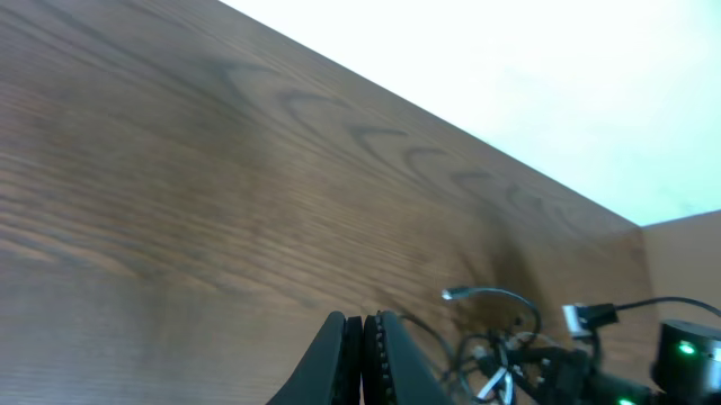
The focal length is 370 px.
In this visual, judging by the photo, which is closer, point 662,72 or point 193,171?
point 193,171

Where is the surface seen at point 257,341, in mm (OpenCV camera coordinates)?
(-109, 142, 374)

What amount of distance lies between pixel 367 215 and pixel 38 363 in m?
0.353

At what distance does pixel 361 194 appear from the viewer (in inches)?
19.69

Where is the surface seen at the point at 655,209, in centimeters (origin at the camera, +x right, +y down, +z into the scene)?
(71.1, 1.7, 88.2)

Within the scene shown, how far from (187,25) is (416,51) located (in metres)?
0.293

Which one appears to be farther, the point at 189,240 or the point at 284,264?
the point at 284,264

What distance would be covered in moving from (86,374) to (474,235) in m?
0.519

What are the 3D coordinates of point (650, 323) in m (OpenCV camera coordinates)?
(0.677, 0.284, 0.852)

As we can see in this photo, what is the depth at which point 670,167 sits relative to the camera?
0.709m

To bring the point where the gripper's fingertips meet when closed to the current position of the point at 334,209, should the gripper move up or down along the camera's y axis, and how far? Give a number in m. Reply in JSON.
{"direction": "up", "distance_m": 0.025}

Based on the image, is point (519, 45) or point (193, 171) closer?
point (193, 171)

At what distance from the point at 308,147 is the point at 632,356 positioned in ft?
2.648

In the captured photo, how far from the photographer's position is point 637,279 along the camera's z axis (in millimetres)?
879

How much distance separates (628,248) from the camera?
0.901 meters

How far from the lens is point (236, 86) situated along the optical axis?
0.444 meters

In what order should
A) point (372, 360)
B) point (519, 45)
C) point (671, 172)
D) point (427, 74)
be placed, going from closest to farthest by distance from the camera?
point (372, 360) < point (519, 45) < point (427, 74) < point (671, 172)

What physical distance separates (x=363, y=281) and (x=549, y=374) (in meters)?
0.230

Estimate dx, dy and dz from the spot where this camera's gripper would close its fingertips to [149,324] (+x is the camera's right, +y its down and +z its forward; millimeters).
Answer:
(-192, 76, 233)

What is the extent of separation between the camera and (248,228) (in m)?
0.403

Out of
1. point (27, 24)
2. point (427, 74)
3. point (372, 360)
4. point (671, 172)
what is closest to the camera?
point (372, 360)

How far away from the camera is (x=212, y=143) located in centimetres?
40.8

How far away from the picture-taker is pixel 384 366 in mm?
70

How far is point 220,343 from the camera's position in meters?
0.355

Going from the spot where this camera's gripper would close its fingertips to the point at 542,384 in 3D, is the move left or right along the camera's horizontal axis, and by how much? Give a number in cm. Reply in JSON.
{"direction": "right", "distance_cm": 19.4}

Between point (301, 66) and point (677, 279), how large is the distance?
39.53 inches

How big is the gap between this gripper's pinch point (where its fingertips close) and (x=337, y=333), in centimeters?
1.7
